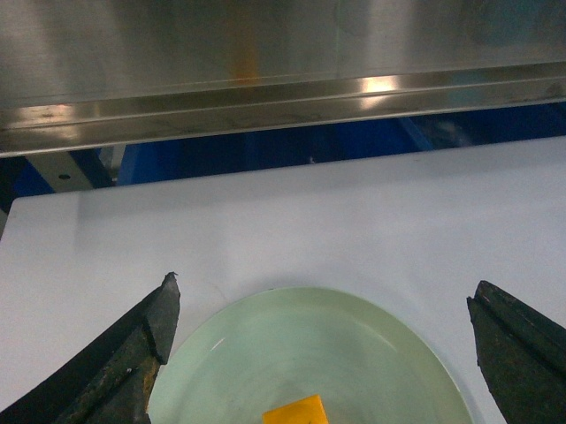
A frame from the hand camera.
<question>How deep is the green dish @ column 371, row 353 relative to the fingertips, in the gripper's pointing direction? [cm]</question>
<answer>7.2 cm</answer>
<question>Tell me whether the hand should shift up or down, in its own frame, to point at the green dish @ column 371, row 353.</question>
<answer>down</answer>
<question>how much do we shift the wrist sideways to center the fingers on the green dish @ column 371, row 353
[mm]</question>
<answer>41 mm right</answer>
